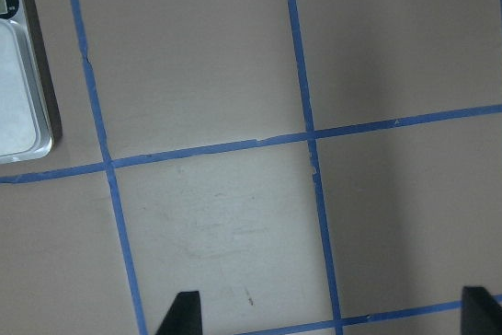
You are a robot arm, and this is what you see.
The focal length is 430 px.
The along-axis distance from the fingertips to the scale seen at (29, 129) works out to 30.2 centimeters.
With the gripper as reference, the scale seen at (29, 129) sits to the left.
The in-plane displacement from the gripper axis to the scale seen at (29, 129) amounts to 30.0 centimeters left and 4.1 centimeters up.
